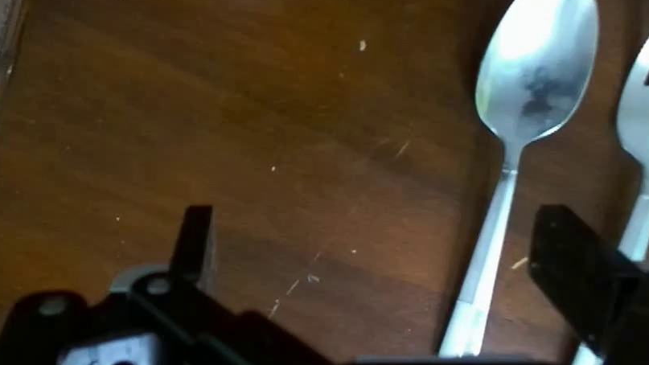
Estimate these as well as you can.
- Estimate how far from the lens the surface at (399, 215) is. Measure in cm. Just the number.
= 22.0
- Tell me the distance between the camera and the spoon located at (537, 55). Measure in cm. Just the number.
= 19.9
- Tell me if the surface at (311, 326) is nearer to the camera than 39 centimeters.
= Yep.
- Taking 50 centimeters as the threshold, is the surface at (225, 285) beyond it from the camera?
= Nope.
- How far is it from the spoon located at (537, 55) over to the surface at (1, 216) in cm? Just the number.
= 20.7
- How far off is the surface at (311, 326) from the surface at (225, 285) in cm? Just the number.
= 3.7
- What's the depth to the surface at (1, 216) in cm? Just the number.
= 22.4
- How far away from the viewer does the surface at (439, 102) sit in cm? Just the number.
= 20.8
